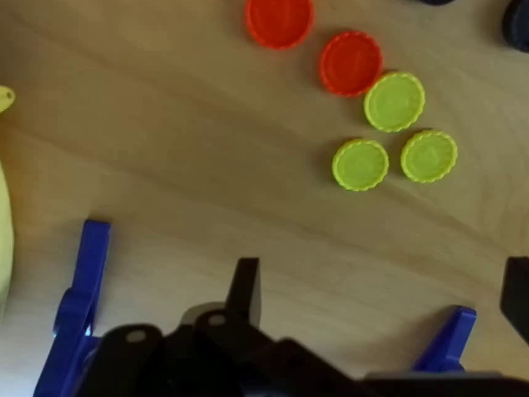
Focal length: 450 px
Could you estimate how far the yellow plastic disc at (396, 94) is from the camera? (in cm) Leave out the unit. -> 23.5
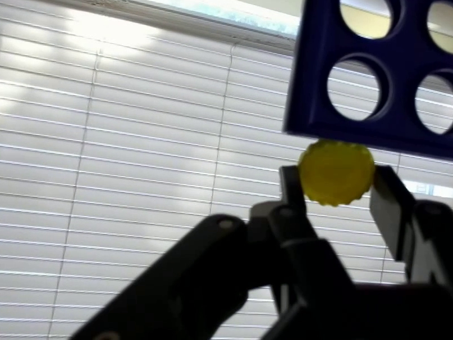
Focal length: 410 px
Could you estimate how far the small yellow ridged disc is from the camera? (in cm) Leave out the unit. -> 15.8
